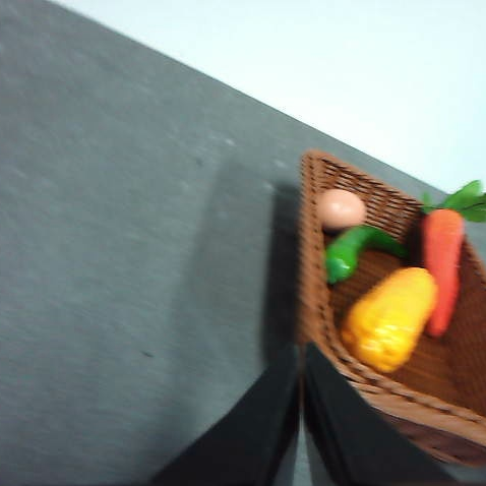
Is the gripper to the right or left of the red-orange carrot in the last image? Left.
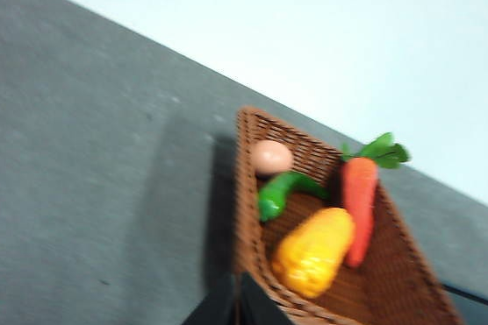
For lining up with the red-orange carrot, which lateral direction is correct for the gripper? Right.
